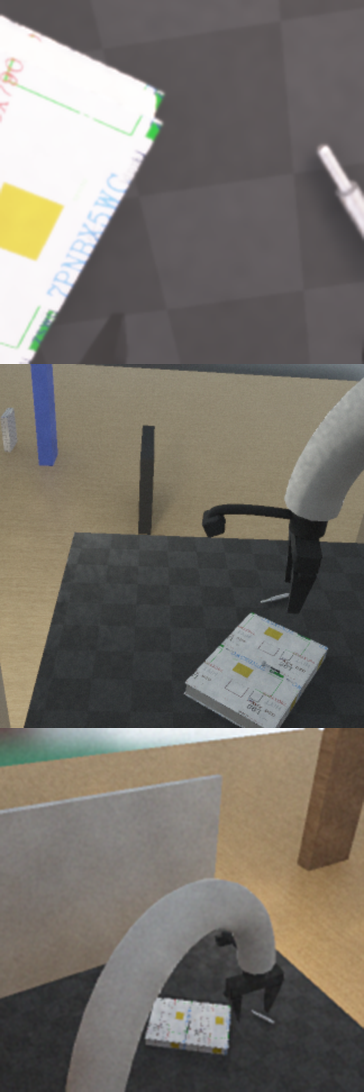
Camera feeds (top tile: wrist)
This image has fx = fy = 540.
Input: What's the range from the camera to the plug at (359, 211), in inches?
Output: 6.7 inches
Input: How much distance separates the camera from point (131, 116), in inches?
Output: 5.4 inches
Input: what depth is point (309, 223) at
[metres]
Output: 0.183 metres
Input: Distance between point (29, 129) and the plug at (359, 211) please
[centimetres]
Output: 10.3 centimetres
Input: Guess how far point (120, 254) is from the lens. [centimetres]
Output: 18.9 centimetres
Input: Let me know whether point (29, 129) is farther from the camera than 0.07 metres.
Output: yes
